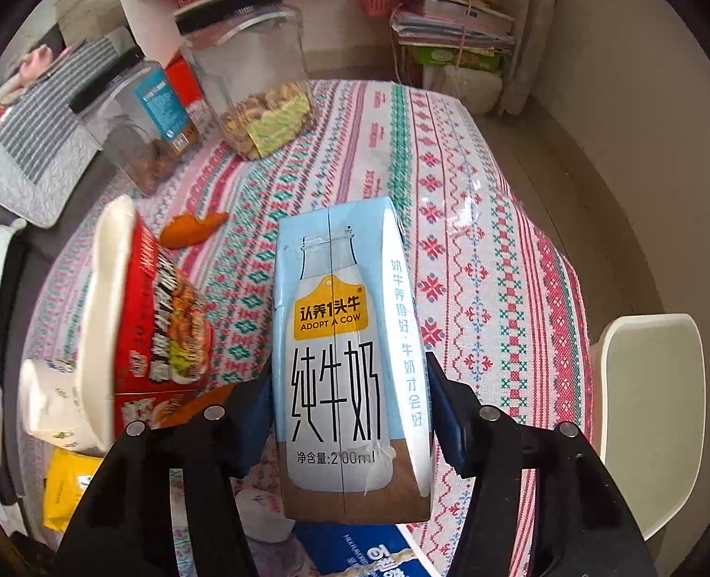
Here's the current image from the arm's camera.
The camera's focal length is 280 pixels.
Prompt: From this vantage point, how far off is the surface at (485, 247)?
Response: ~0.183 m

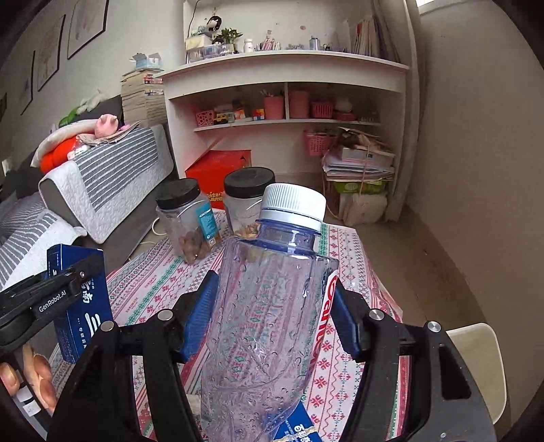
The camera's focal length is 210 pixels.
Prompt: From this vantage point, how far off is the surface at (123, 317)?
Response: ~0.297 m

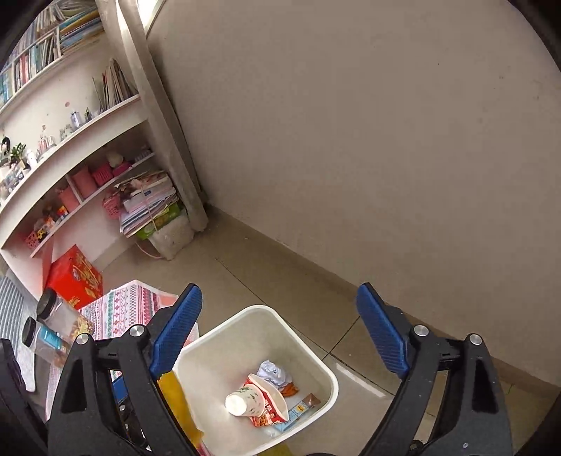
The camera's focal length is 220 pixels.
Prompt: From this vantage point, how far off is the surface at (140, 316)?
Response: ~0.401 m

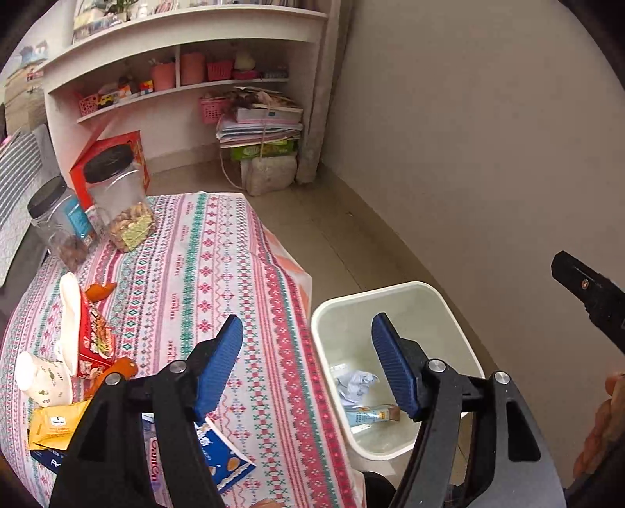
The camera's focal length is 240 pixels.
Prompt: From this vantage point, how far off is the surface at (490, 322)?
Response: ~0.458 m

